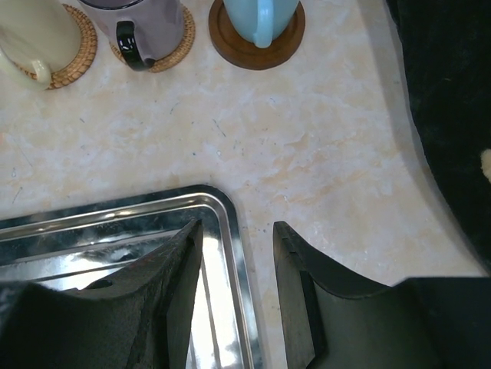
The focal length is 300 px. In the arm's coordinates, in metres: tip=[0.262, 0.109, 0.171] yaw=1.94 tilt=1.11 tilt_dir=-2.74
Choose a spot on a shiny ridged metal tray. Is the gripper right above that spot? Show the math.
Shiny ridged metal tray: at (226, 231)
Going straight down, the gripper lands at: (248, 243)
Gap right in the picture ~ -0.021 m
Gap up in the picture ~ 0.011 m
Picture right, in the arm's axes = (cos(yaw), sin(yaw)) = (cos(1.94), sin(1.94)) = (-0.361, 0.933)
Picture up, in the arm's axes = (-sin(yaw), cos(yaw)) = (-0.933, -0.361)
Move = gap right * picture right + gap up * picture up = -0.021 * (-0.361, 0.933) + 0.011 * (-0.933, -0.361) = (-0.003, -0.024) m
Target = tip + move = (0.262, 0.109) + (-0.003, -0.024) = (0.259, 0.085) m
Length of the move = sqrt((-0.003)**2 + (-0.024)**2) = 0.024 m
Lined up (within 0.02 m)? 0.024 >= 0.02, so no
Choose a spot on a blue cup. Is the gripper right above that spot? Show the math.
Blue cup: at (260, 15)
Going straight down, the gripper lands at: (248, 243)
Gap right in the picture ~ 0.012 m
Gap up in the picture ~ 0.168 m
Picture right, in the arm's axes = (cos(yaw), sin(yaw)) = (cos(1.94), sin(1.94)) = (-0.361, 0.933)
Picture up, in the arm's axes = (-sin(yaw), cos(yaw)) = (-0.933, -0.361)
Move = gap right * picture right + gap up * picture up = 0.012 * (-0.361, 0.933) + 0.168 * (-0.933, -0.361) = (-0.161, -0.049) m
Target = tip + move = (0.262, 0.109) + (-0.161, -0.049) = (0.101, 0.060) m
Length of the move = sqrt((-0.161)**2 + (-0.049)**2) = 0.168 m
Lined up (within 0.02 m)? 0.168 >= 0.02, so no
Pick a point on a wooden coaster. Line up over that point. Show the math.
Wooden coaster: at (256, 55)
Going straight down, the gripper lands at: (248, 243)
Gap right in the picture ~ 0.009 m
Gap up in the picture ~ 0.199 m
Picture right, in the arm's axes = (cos(yaw), sin(yaw)) = (cos(1.94), sin(1.94)) = (-0.361, 0.933)
Picture up, in the arm's axes = (-sin(yaw), cos(yaw)) = (-0.933, -0.361)
Move = gap right * picture right + gap up * picture up = 0.009 * (-0.361, 0.933) + 0.199 * (-0.933, -0.361) = (-0.189, -0.063) m
Target = tip + move = (0.262, 0.109) + (-0.189, -0.063) = (0.073, 0.046) m
Length of the move = sqrt((-0.189)**2 + (-0.063)**2) = 0.199 m
Lined up already (within 0.02 m)? 0.199 >= 0.02, so no
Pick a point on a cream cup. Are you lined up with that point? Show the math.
Cream cup: at (31, 34)
Going straight down, the gripper lands at: (248, 243)
Gap right in the picture ~ -0.201 m
Gap up in the picture ~ 0.186 m
Picture right, in the arm's axes = (cos(yaw), sin(yaw)) = (cos(1.94), sin(1.94)) = (-0.361, 0.933)
Picture up, in the arm's axes = (-sin(yaw), cos(yaw)) = (-0.933, -0.361)
Move = gap right * picture right + gap up * picture up = -0.201 * (-0.361, 0.933) + 0.186 * (-0.933, -0.361) = (-0.101, -0.255) m
Target = tip + move = (0.262, 0.109) + (-0.101, -0.255) = (0.161, -0.146) m
Length of the move = sqrt((-0.101)**2 + (-0.255)**2) = 0.274 m
Lined up (within 0.02 m)? 0.274 >= 0.02, so no
